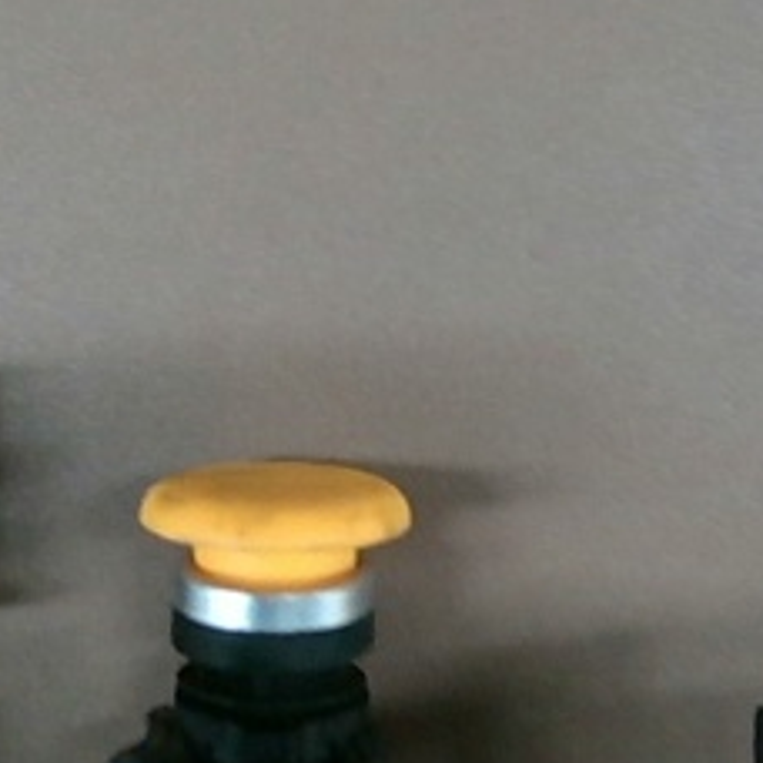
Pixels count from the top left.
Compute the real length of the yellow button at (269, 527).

0.04 m

